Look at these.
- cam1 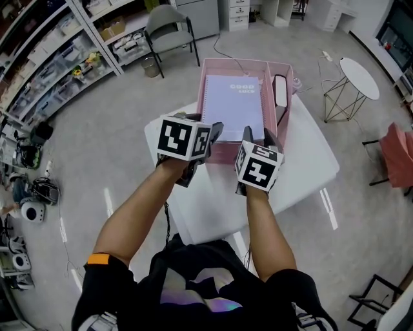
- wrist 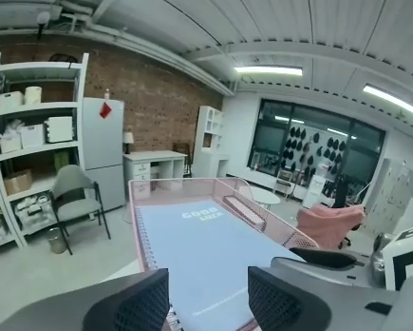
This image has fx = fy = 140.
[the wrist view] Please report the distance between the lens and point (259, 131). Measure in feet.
13.6
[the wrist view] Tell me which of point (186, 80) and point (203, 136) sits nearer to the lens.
point (186, 80)
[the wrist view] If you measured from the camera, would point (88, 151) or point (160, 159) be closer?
point (88, 151)
